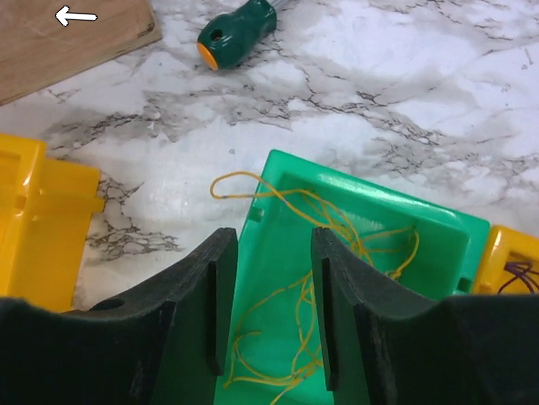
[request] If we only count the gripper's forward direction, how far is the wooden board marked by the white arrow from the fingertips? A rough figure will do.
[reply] Roughly 8 inches
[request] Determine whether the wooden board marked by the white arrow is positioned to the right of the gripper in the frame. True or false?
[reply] False
